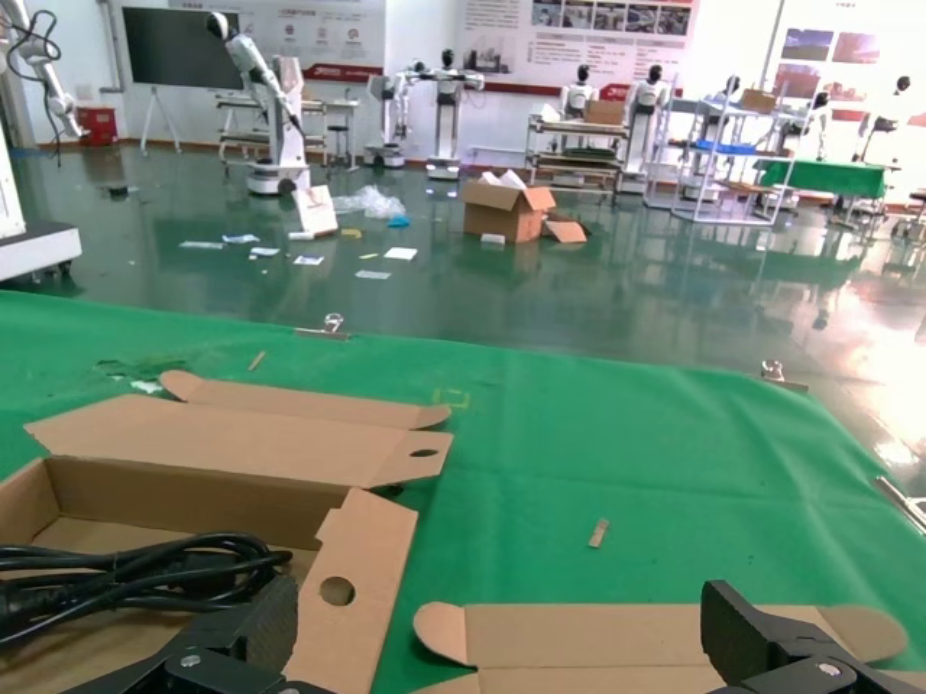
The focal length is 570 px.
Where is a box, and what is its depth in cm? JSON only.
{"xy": [502, 210], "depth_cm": 418.2}
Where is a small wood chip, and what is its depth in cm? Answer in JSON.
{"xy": [602, 527], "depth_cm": 45.7}
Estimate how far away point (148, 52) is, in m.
5.826
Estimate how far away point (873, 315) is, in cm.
333.1
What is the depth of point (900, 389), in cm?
245.1
